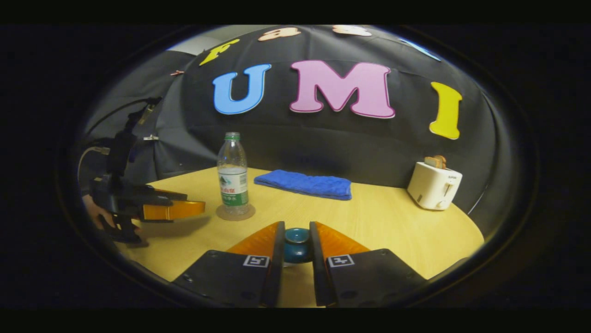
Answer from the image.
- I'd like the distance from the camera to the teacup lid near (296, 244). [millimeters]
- 114 mm
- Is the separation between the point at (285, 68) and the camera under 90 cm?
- Yes
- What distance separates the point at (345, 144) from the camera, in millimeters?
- 538 mm
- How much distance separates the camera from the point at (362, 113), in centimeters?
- 46.0 cm
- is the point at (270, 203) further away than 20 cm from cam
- Yes
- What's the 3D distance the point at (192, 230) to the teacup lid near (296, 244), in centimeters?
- 26.1 cm
